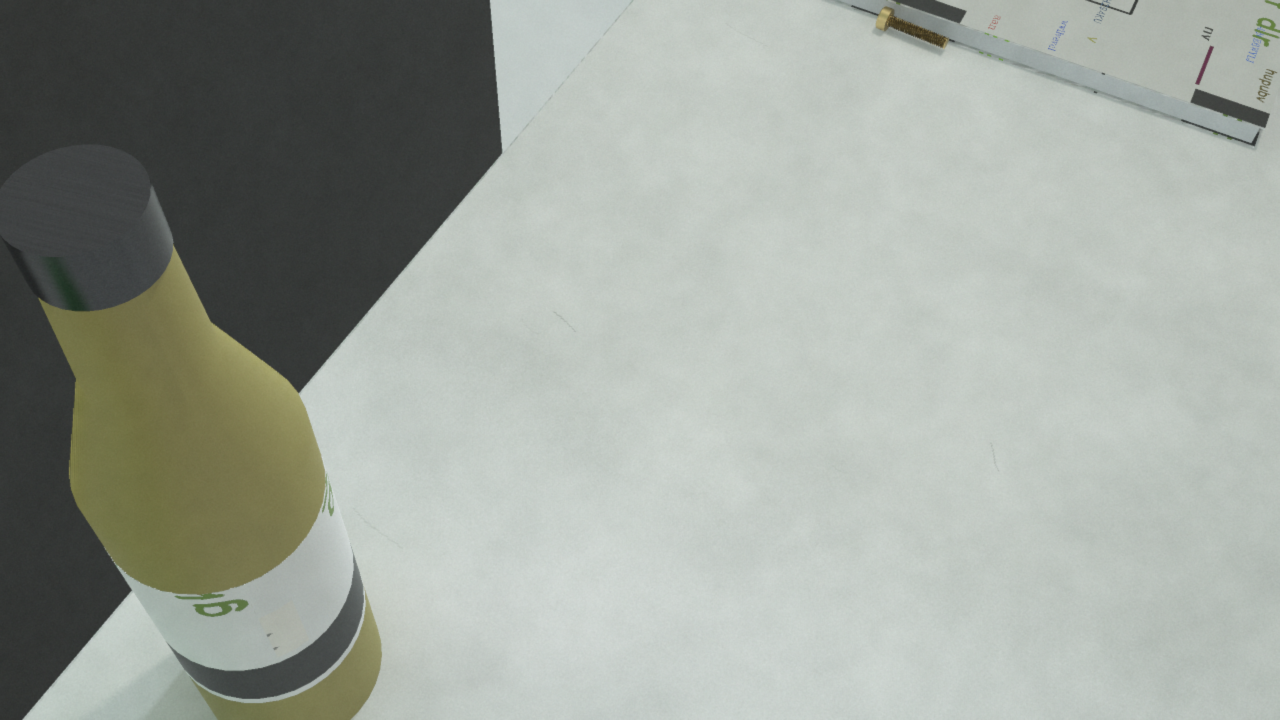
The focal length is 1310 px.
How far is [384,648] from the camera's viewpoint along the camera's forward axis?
0.45 meters

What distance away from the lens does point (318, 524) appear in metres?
0.35

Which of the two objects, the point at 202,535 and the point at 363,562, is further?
the point at 363,562

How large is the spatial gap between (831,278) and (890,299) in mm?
26

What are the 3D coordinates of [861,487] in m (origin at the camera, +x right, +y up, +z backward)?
(0.083, -0.048, -0.492)

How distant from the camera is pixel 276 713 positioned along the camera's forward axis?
405 millimetres

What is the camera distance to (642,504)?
1.592ft

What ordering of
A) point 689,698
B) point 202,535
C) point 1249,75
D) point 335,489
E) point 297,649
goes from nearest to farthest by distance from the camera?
point 202,535, point 297,649, point 689,698, point 335,489, point 1249,75

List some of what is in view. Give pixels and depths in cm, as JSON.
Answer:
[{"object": "bottle", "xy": [191, 452], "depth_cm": 30.2}]

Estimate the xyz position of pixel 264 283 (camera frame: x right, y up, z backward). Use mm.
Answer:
(-319, 65, -1112)

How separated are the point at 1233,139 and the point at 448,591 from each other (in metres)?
0.41

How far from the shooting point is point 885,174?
23.11 inches

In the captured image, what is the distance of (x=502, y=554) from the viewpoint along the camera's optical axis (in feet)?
1.55

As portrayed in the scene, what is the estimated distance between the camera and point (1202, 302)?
0.55m

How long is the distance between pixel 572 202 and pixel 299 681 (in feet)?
0.83

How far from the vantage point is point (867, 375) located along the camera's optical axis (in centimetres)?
52.2

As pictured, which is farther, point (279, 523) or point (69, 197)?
point (279, 523)

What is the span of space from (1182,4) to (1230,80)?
55 mm
